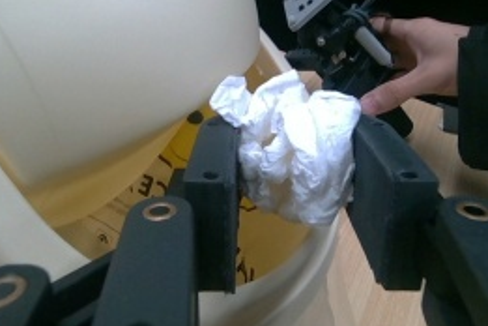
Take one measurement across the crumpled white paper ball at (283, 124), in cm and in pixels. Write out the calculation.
Actual size ≈ 3.8 cm
Edge pixels: (275, 213), (288, 71)
Size in pixels = √((288 − 275)² + (213 − 71)²) = 143 px
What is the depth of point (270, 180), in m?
0.09
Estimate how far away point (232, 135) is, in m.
0.09
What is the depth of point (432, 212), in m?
0.07
